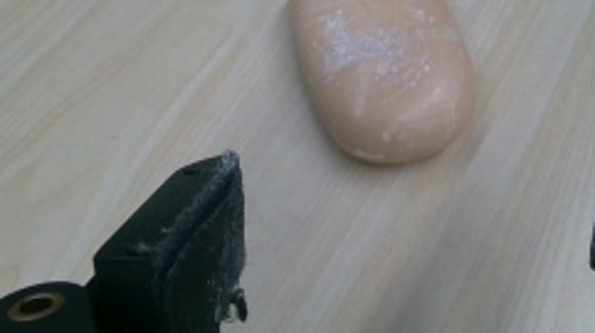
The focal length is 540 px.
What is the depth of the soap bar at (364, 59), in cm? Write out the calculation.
Physical size ≈ 5.5 cm
Edges: (305, 79), (455, 29)
Size in pixels = √((455 - 305)² + (79 - 29)²) = 158 px
Depth = focal length × physical size / size in pixels = 540 × 5.5 / 158 = 18.8 cm
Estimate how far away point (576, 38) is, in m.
0.212
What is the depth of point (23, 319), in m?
0.062
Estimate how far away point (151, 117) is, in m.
0.198
